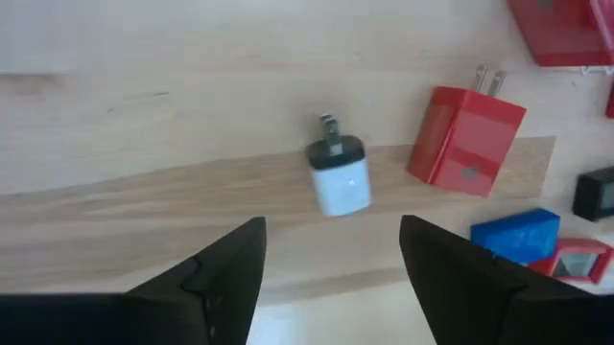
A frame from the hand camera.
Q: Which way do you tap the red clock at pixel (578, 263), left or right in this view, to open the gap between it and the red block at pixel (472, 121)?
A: Right
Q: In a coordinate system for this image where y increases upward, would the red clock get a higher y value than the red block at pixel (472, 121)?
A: No
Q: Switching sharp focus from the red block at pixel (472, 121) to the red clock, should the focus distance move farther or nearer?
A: Farther
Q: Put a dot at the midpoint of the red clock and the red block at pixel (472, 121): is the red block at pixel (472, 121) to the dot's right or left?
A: Left
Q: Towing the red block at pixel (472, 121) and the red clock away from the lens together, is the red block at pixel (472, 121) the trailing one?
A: Yes
